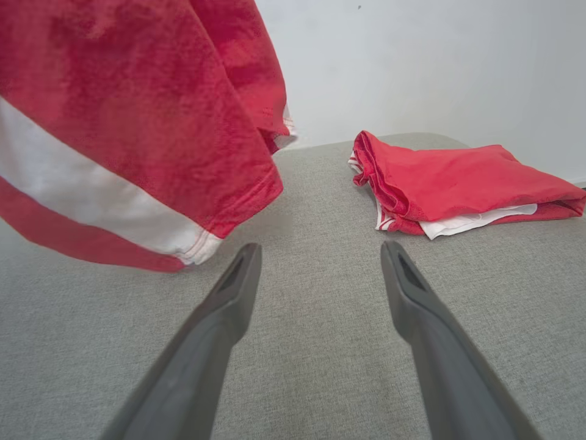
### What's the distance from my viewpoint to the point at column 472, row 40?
23.2 inches

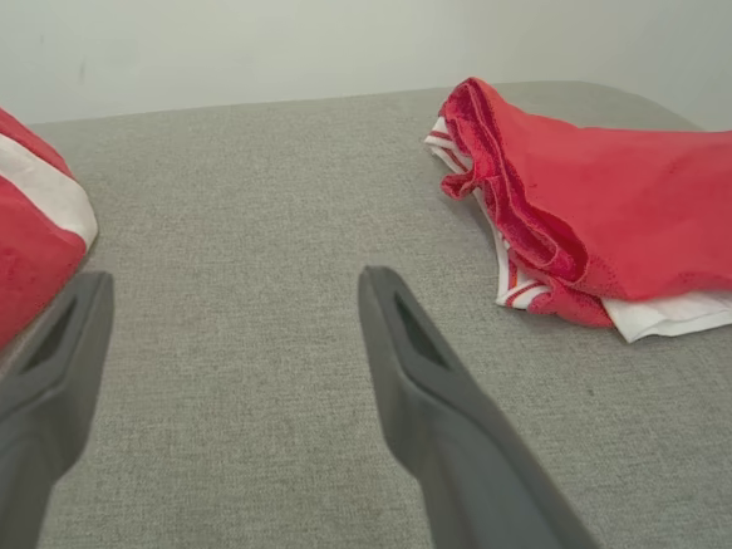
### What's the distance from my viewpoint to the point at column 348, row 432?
8.7 inches

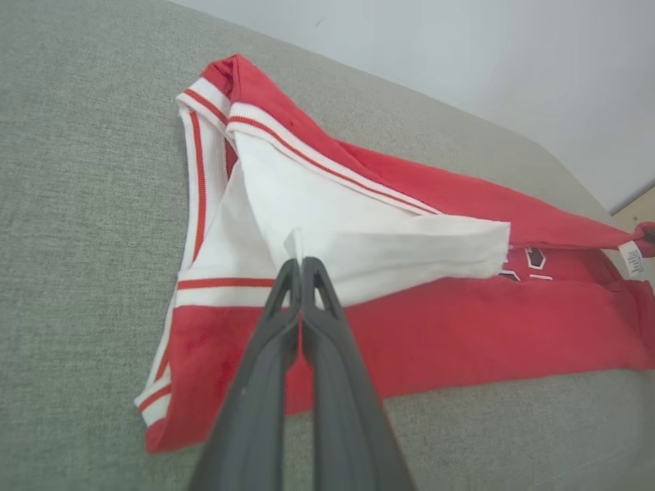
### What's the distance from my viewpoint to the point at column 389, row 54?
24.0 inches

